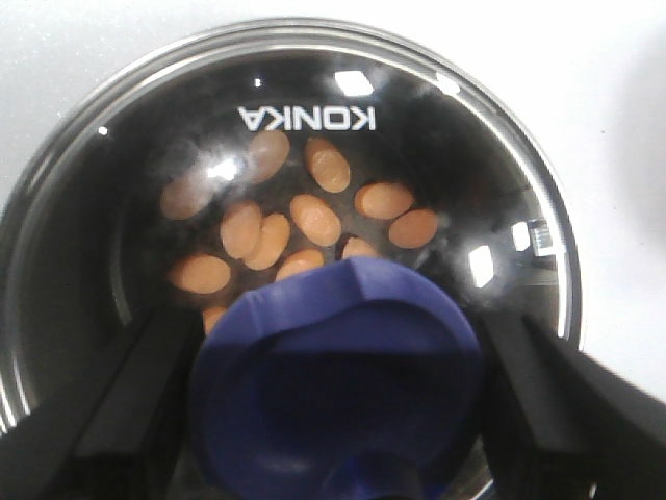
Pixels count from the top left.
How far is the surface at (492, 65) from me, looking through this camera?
around 241 millimeters
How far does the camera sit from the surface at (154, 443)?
around 77 millimeters
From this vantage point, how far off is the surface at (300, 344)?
around 88 millimeters
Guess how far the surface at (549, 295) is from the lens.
around 214 millimeters
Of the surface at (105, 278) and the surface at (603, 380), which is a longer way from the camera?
the surface at (105, 278)
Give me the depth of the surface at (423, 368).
around 93 millimeters
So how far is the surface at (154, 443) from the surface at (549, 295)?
around 180 millimeters
